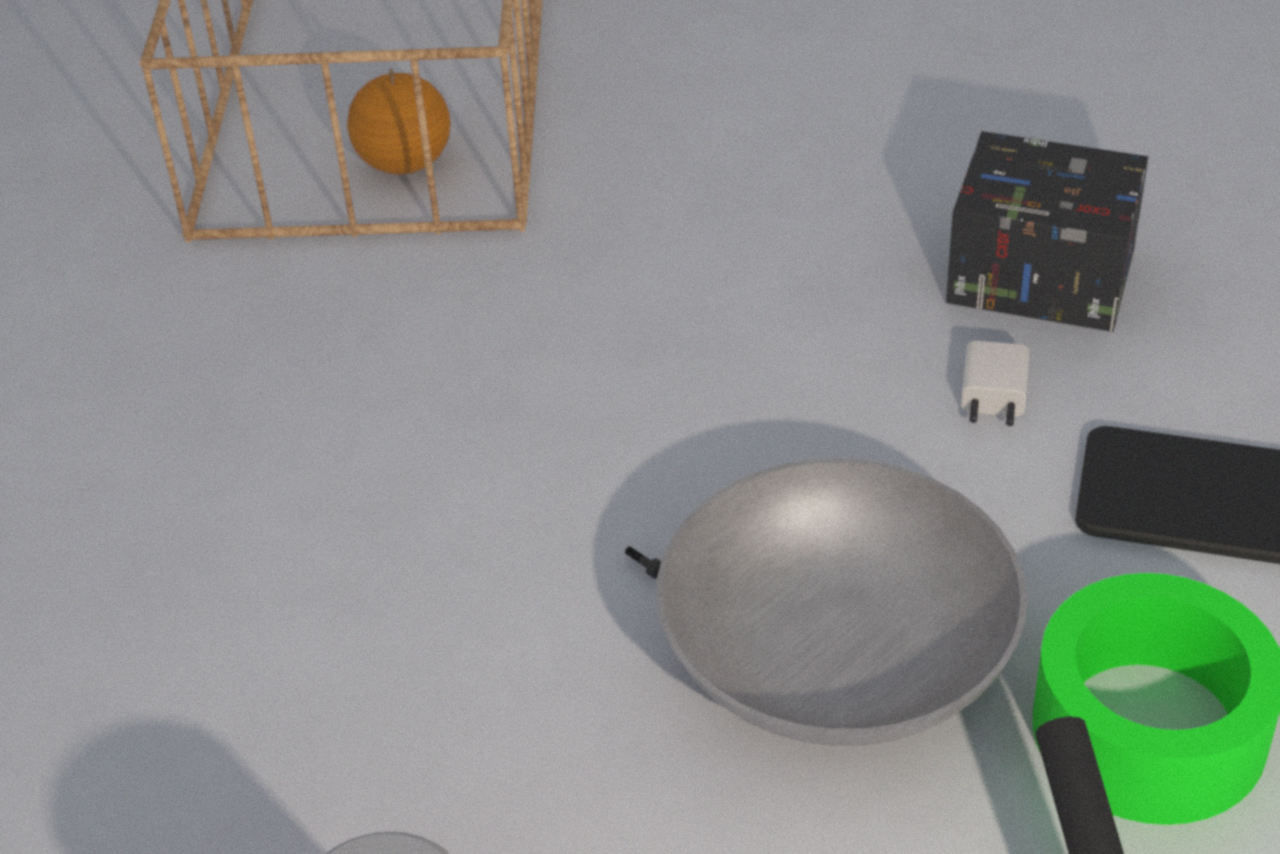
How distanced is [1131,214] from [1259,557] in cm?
20.8

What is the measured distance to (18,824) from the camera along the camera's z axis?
94.1 cm

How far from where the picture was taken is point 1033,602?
1.010 meters

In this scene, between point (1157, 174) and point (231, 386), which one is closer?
point (231, 386)

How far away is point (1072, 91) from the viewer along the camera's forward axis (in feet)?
4.321

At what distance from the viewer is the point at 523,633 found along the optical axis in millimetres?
1010

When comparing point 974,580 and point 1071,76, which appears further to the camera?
point 1071,76

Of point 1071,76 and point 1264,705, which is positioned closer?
point 1264,705

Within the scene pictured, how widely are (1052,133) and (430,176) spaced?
1.270 feet

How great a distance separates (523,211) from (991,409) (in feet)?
1.033

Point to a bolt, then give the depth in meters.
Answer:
(645,561), 1.031 meters

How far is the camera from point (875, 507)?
102.4 centimetres

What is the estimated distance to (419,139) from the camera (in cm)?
125.0

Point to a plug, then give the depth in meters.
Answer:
[995,380], 1.098 meters

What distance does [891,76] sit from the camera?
1.338m

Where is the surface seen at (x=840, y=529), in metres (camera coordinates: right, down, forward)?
(0.099, 0.051, 1.027)

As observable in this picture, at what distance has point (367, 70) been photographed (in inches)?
53.92

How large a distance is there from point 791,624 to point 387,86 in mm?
452

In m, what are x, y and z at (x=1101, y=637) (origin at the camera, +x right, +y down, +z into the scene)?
(0.213, 0.097, 0.956)
